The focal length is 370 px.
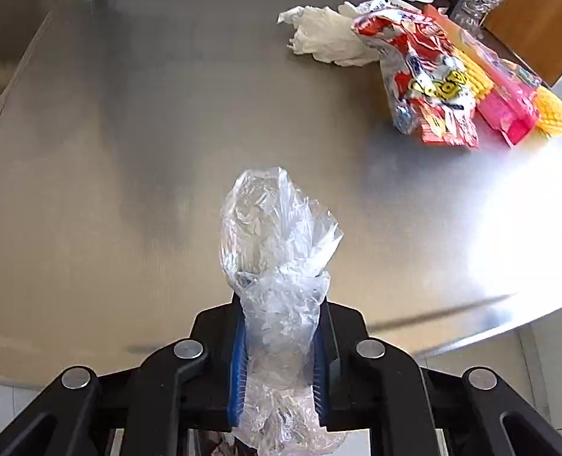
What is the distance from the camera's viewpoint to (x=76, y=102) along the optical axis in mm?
200

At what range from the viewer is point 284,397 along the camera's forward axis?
110mm

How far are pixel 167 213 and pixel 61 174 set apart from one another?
6.8cm

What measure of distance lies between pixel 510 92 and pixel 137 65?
0.307 meters

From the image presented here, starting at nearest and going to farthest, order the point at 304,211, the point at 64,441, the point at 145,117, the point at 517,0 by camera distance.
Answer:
the point at 64,441 → the point at 304,211 → the point at 145,117 → the point at 517,0

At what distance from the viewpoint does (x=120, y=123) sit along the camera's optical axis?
20.0 centimetres

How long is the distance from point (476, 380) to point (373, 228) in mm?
142

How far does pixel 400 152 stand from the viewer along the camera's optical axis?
0.237 meters

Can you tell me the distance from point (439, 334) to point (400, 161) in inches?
4.57

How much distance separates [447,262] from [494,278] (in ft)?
0.131

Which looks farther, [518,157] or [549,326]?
[549,326]

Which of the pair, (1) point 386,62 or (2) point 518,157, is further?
(2) point 518,157

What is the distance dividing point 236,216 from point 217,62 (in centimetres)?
17.2

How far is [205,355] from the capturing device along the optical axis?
7.9 cm

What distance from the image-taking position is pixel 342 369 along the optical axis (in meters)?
0.078

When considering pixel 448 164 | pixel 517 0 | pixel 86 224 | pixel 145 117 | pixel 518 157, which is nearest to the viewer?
pixel 86 224

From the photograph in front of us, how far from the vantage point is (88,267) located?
0.159 metres

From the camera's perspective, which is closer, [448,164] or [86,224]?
[86,224]

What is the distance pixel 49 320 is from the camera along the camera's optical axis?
0.142 meters

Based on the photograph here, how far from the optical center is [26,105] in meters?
0.191

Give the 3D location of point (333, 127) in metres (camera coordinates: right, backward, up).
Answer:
(0.035, -0.235, 0.066)

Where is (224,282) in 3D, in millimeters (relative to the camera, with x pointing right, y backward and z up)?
(-27, -172, -26)

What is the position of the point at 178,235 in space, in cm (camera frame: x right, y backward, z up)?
(-5.0, -17.7, -0.4)
